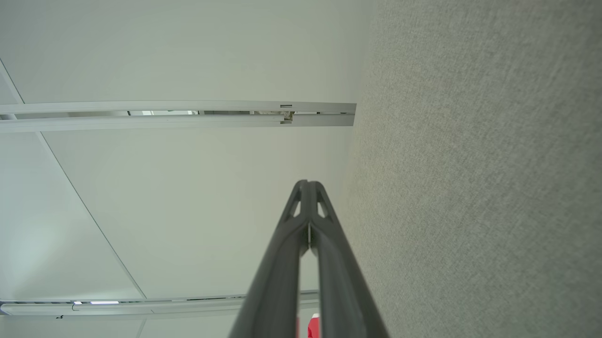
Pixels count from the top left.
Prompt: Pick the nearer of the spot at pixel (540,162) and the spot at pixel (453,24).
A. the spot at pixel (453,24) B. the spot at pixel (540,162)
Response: B. the spot at pixel (540,162)

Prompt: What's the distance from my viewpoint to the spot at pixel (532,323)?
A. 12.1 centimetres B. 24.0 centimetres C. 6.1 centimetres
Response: A. 12.1 centimetres

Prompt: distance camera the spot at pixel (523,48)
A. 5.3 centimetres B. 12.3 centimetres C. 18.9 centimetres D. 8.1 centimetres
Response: B. 12.3 centimetres

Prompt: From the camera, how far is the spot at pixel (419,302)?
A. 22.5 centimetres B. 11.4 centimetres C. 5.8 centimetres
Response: A. 22.5 centimetres

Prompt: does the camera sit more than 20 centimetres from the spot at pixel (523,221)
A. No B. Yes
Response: A. No

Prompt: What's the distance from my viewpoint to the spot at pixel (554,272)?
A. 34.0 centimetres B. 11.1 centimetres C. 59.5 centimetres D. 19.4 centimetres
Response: B. 11.1 centimetres

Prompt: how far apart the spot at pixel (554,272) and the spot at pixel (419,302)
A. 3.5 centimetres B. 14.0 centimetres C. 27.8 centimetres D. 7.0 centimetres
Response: B. 14.0 centimetres

